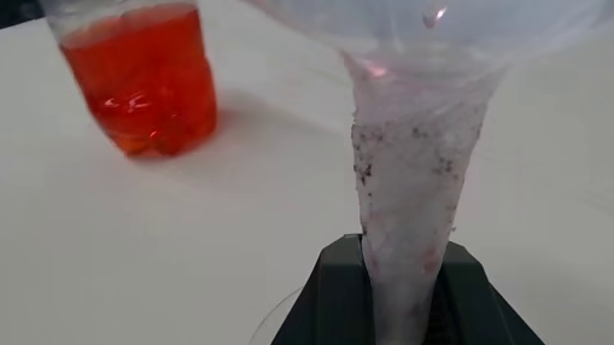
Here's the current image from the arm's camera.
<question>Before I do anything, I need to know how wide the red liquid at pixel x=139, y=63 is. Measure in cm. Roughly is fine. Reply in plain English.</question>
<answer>The real-world width of the red liquid at pixel x=139, y=63 is close to 7 cm.</answer>
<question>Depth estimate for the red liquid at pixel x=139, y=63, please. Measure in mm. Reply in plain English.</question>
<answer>The distance from the camera to the red liquid at pixel x=139, y=63 is 236 mm.</answer>
